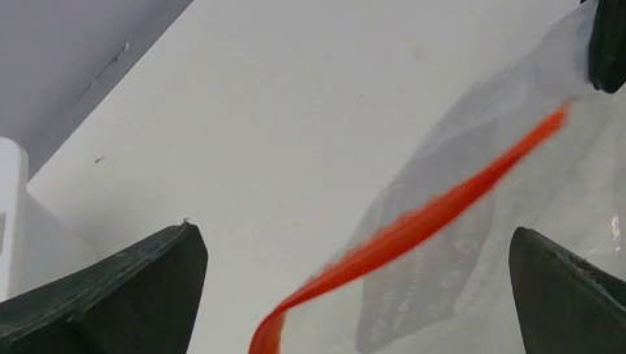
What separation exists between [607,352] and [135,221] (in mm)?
541

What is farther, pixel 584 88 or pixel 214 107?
pixel 214 107

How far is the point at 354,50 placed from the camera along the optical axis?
1.976 feet

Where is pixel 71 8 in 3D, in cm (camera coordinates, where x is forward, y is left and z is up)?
(71.0, 28.8, 20.3)

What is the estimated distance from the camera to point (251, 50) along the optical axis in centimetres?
66.3

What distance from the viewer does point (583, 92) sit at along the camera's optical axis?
221 mm

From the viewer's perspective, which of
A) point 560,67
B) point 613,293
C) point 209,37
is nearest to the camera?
point 613,293

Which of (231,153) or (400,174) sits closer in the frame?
(400,174)

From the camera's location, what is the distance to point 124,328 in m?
0.108

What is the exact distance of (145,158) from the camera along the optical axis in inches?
24.50

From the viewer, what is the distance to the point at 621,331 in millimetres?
77

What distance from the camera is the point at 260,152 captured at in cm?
56.8

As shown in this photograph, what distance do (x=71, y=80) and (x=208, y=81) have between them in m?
0.199

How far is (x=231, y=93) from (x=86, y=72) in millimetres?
232

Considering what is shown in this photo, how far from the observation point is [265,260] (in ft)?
1.627

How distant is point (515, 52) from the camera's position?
1.713 feet

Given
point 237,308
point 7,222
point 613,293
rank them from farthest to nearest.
point 237,308 → point 7,222 → point 613,293

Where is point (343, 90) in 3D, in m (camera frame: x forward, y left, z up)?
(0.576, -0.032, 0.087)

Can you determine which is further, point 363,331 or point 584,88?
point 363,331

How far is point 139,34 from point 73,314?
73.4 cm

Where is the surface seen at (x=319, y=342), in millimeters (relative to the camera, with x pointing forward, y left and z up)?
(435, -6, -127)

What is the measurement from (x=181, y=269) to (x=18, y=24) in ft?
2.122

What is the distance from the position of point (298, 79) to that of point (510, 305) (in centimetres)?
32.8
